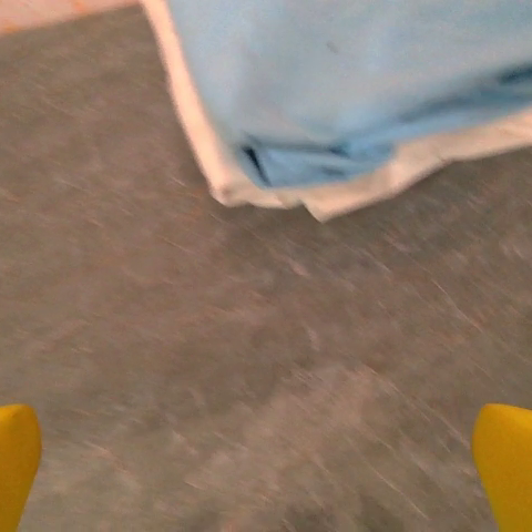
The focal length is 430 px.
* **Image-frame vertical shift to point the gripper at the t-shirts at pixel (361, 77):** up
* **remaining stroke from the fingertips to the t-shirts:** 16 cm
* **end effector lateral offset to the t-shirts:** 5 cm to the right
